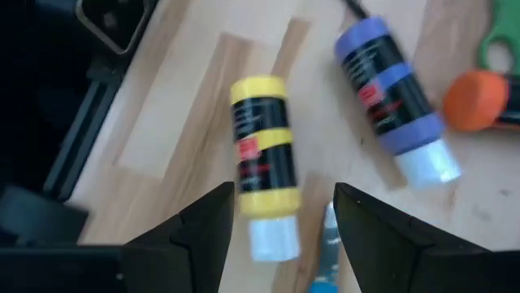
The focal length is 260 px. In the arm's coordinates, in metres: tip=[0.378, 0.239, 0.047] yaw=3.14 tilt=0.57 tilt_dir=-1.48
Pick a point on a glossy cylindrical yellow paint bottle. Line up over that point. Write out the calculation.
Glossy cylindrical yellow paint bottle: at (268, 186)
Where the gripper would land: (283, 195)
Gap right in the image ≈ -0.008 m
Gap up in the image ≈ 0.004 m
Image right, in the arm's axes = (cos(yaw), sin(yaw)) = (cos(3.14), sin(3.14)) = (-1.000, 0.002)
Image up, in the arm's axes = (-sin(yaw), cos(yaw)) = (-0.002, -1.000)
Move = gap right × image right + gap up × image up = -0.008 × (-1.000, 0.002) + 0.004 × (-0.002, -1.000) = (0.008, -0.004) m
Target = tip + move = (0.378, 0.239) + (0.008, -0.004) = (0.386, 0.235) m
Distance to move = √(0.008² + (-0.004)²) = 0.009 m
Already lined up (within 0.02 m)? 0.009 < 0.02, so yes
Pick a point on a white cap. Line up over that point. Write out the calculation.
White cap: at (273, 232)
Where the gripper would land: (283, 195)
Gap right in the image ≈ -0.006 m
Gap up in the image ≈ -0.019 m
Image right, in the arm's axes = (cos(yaw), sin(yaw)) = (cos(3.14), sin(3.14)) = (-1.000, 0.002)
Image up, in the arm's axes = (-sin(yaw), cos(yaw)) = (-0.002, -1.000)
Move = gap right × image right + gap up × image up = -0.006 × (-1.000, 0.002) + (-0.019) × (-0.002, -1.000) = (0.006, 0.019) m
Target = tip + move = (0.378, 0.239) + (0.006, 0.019) = (0.384, 0.258) m
Distance to move = √(0.006² + 0.019²) = 0.01992 m
Already lined up (within 0.02 m)? 0.01992 < 0.02, so yes
